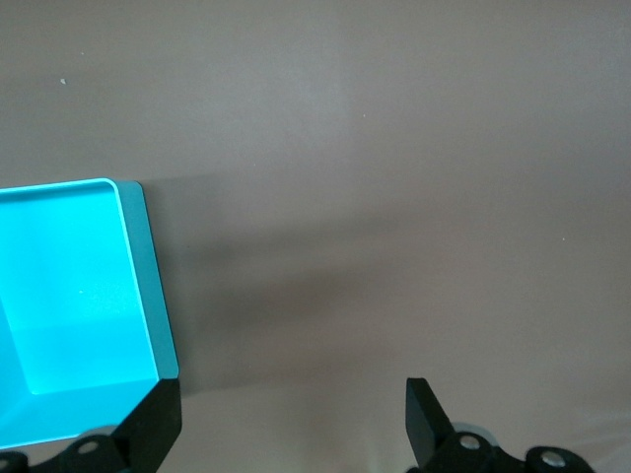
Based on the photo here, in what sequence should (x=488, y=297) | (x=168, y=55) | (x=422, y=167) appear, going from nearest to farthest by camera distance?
(x=168, y=55), (x=422, y=167), (x=488, y=297)

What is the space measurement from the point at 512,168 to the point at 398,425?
45.8cm

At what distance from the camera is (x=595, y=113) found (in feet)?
1.839

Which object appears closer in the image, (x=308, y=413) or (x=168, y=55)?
(x=168, y=55)

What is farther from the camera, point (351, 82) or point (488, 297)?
point (488, 297)

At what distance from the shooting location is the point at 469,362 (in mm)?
634

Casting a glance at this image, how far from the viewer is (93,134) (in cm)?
50.8

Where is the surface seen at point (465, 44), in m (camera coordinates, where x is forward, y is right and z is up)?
(0.523, 0.203, 0.271)

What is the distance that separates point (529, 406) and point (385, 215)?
0.438 meters

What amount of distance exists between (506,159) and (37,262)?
69.5cm

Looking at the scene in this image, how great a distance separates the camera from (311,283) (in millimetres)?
580

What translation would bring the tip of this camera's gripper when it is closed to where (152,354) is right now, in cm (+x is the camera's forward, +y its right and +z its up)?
(31.1, -19.8, -8.0)

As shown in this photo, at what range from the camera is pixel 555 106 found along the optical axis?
553 mm

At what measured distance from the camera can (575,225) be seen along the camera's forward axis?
0.597 meters

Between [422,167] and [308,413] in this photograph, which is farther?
[308,413]

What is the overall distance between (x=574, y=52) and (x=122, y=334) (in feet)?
2.546

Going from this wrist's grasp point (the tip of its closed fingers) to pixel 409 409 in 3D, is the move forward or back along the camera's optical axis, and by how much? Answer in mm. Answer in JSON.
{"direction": "back", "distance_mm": 22}

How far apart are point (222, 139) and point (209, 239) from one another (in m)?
0.143

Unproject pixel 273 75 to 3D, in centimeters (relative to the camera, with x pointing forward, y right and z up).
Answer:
(51.2, -6.0, 22.2)

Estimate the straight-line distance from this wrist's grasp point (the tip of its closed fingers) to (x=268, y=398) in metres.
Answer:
0.498

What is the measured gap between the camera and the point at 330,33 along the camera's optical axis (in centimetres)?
50.6

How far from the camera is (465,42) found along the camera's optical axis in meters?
0.523

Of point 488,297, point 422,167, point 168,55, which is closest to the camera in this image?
point 168,55

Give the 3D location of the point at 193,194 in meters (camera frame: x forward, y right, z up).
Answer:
(0.537, -0.176, 0.065)

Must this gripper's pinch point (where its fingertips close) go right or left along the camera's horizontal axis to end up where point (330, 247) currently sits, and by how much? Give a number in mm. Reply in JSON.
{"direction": "right", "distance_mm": 28}

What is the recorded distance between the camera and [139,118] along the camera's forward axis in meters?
0.509

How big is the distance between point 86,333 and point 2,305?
11.9cm
